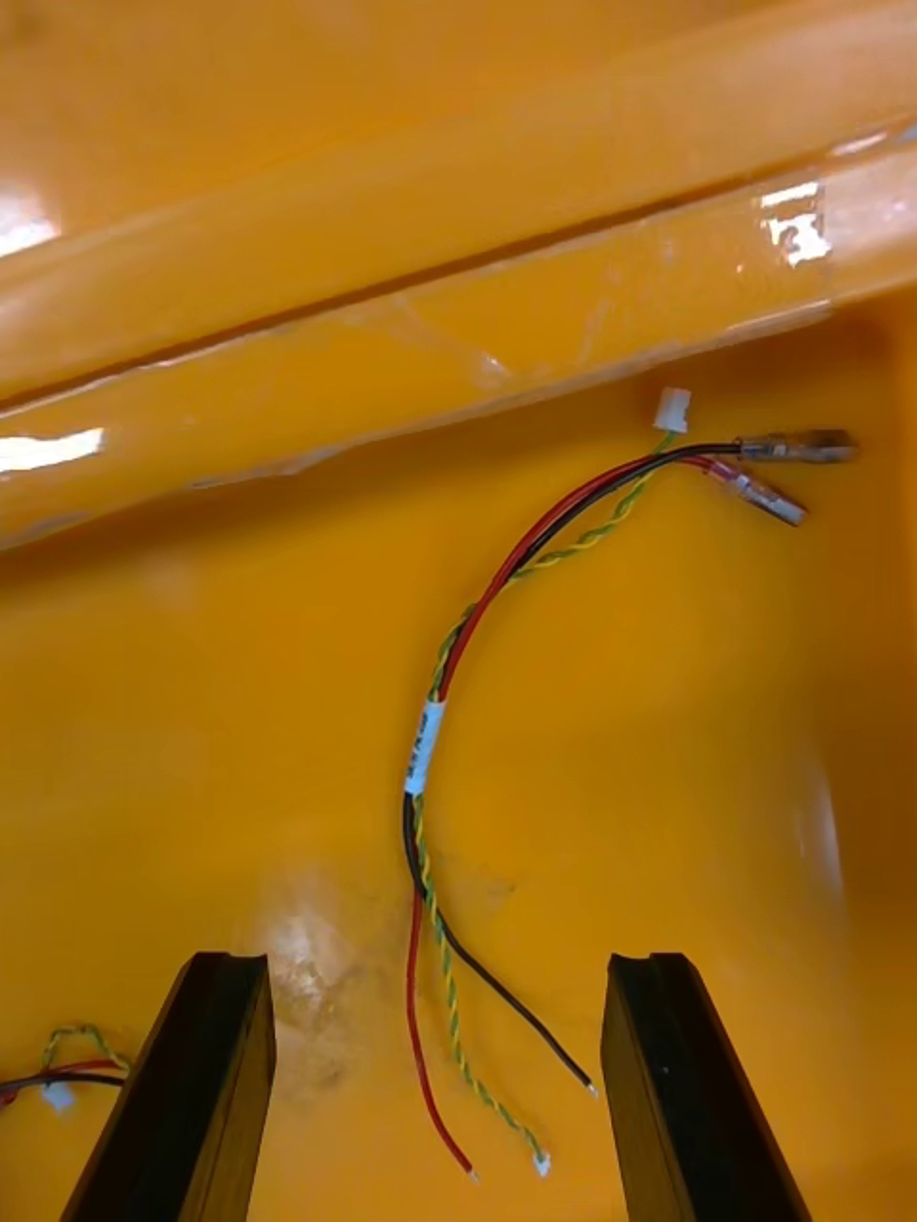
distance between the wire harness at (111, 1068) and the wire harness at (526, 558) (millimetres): 176
